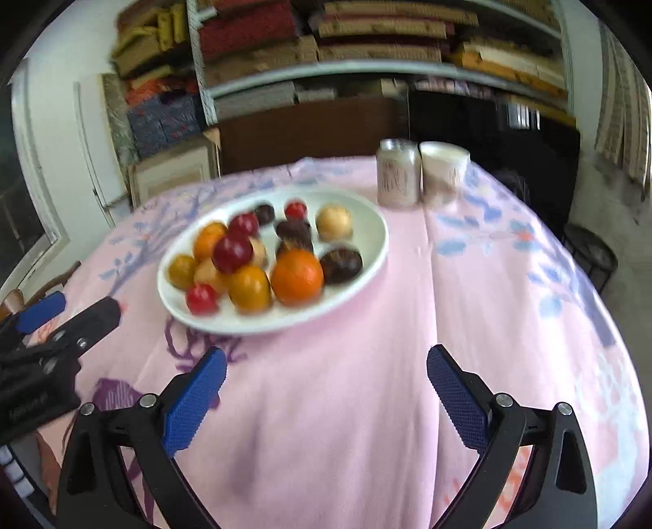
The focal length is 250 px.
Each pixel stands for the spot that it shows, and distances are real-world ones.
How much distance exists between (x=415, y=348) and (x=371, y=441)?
0.078 metres

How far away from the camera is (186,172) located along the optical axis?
1035mm

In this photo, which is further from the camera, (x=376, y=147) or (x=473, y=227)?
(x=376, y=147)

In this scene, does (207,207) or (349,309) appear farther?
(207,207)

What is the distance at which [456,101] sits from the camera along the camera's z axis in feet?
2.350

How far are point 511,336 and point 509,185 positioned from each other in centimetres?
108.4

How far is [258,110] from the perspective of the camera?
0.936 meters

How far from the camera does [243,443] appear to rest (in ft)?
0.447

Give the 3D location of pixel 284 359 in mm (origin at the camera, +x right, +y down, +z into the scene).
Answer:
(-34, 64, 186)

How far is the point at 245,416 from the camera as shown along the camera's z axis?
152 millimetres

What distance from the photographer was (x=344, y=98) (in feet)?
2.810

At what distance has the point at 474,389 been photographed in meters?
0.073

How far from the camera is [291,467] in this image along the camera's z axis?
0.123 meters

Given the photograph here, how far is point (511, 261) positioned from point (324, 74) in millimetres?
1124

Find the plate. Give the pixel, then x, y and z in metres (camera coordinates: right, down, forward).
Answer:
(376,227), at (0.052, -0.054, 0.262)

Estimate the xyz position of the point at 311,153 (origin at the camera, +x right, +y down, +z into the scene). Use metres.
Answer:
(-0.072, -0.549, 1.013)

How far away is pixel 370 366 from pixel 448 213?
0.253 meters

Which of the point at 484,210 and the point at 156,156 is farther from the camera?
the point at 156,156
